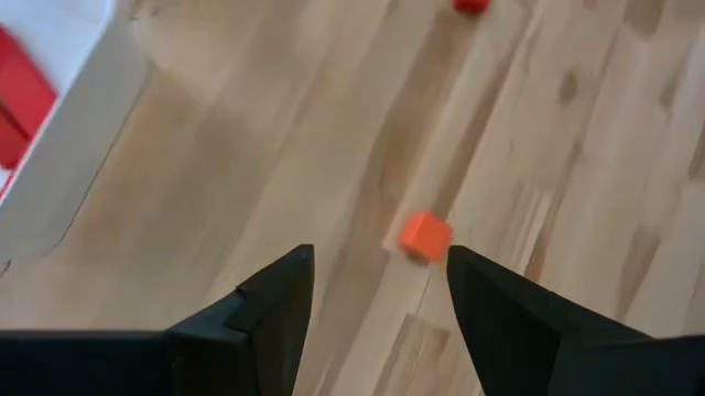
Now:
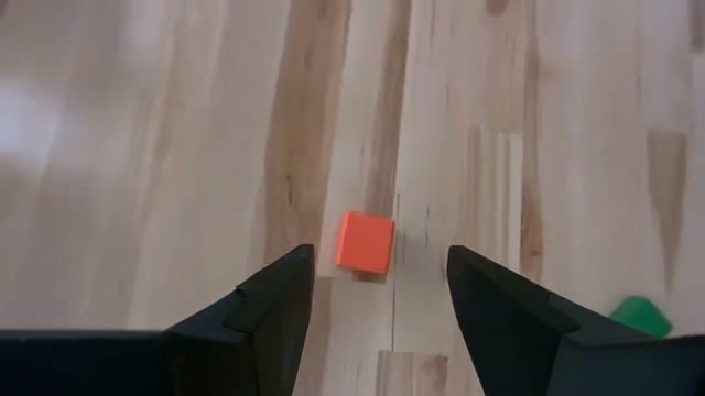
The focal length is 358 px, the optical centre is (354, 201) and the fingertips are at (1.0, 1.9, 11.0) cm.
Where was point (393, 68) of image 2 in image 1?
[479, 118]
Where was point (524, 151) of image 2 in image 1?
[549, 209]
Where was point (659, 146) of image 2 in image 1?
[640, 240]
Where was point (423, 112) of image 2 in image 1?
[489, 158]
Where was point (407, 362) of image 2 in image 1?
[422, 326]
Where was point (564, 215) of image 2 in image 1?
[560, 261]
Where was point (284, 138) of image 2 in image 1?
[388, 142]
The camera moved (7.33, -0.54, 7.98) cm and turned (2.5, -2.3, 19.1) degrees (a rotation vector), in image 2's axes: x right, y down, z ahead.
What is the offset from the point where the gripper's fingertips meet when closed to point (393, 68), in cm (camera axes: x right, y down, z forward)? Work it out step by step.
Match in image 1: (479, 118)
Lens distortion: small
Without the rotation = (479, 118) rotated by (-2.5, 2.3, -19.1) degrees = (462, 94)
Shift in x = 462 - 393 = 69 px
Pixels from centre = 462 - 354 = 108 px
Depth = (focal length · move right - pixels from centre · move ahead) / shift = (358 · 7.33 - 108 · 7.98) / 69 = (2624.14 - 861.84) / 69 = 1762.3 / 69 = 25.5 cm
Right of the camera = (x - centre x) · depth / focal length = (393 - 354) · 25.5 / 358 = 2.8 cm
Down from the camera = (y - centre y) · depth / focal length = (68 - 201) · 25.5 / 358 = -9.5 cm
Offset = (right, down, depth) - fingertips = (2.8, -9.5, 25.5) - (1.0, 1.9, 11.0) = (1.8, -11.4, 14.5) cm
If I closed now, would that point be between the fingertips? no
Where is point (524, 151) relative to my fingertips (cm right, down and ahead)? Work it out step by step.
Match in image 1: (549, 209)
Lens distortion: small
Without the rotation = (549, 209) rotated by (-2.5, 2.3, -19.1) degrees = (562, 157)
Shift in x = 562 - 524 = 38 px
Pixels from centre = 562 - 354 = 208 px
Depth = (focal length · move right - pixels from centre · move ahead) / shift = (358 · 7.33 - 208 · 7.98) / 38 = (2624.14 - 1659.84) / 38 = 964.3 / 38 = 25.4 cm
Right of the camera = (x - centre x) · depth / focal length = (524 - 354) · 25.4 / 358 = 12.1 cm
Down from the camera = (y - centre y) · depth / focal length = (151 - 201) · 25.4 / 358 = -3.5 cm
Offset = (right, down, depth) - fingertips = (12.1, -3.5, 25.4) - (1.0, 1.9, 11.0) = (11.1, -5.4, 14.4) cm
If I closed now, would that point be between the fingertips? no
